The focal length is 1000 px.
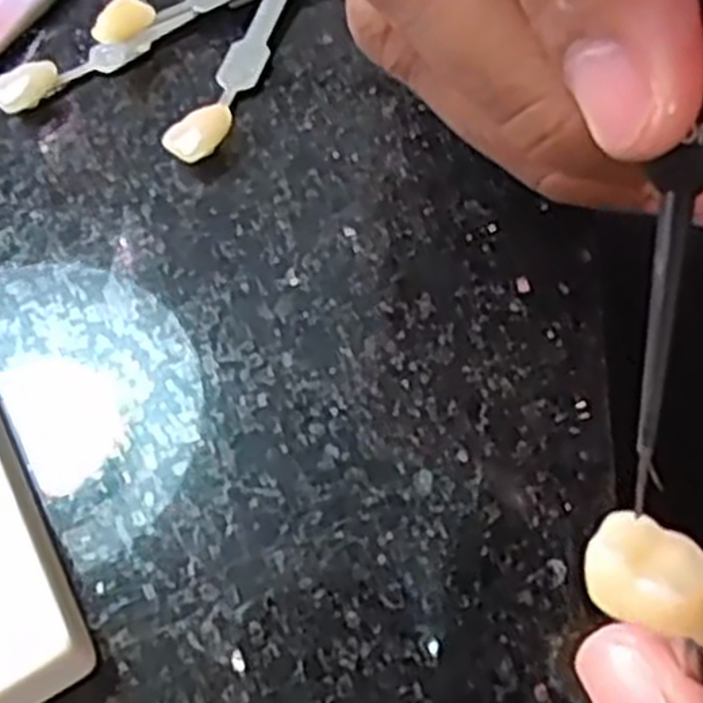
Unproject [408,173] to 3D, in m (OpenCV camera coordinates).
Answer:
(0.009, -0.028, 0.155)

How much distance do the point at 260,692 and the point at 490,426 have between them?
0.142 ft

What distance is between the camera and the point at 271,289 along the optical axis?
147mm

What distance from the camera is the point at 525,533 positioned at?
127mm

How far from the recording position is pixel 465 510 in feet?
0.423

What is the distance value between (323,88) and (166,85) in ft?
0.090

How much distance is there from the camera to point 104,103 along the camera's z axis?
0.166 meters

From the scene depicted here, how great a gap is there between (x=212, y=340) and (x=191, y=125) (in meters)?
0.037

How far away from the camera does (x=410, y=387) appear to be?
0.451 ft

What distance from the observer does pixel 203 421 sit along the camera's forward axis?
0.137 metres

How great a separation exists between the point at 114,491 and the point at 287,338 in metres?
0.031

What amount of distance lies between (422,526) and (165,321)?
0.156 ft

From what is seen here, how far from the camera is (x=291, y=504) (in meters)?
0.131

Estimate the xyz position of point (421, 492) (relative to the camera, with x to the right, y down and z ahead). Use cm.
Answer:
(0.9, 1.8, 13.1)

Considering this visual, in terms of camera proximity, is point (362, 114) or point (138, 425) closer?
point (138, 425)

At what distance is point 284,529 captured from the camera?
5.09 inches

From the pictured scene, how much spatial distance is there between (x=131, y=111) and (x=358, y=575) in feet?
0.286

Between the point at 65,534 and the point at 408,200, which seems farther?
the point at 408,200

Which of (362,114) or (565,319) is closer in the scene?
(565,319)

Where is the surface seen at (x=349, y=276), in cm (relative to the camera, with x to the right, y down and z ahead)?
(0.0, -1.1, 14.6)

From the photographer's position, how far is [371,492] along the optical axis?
13.1cm
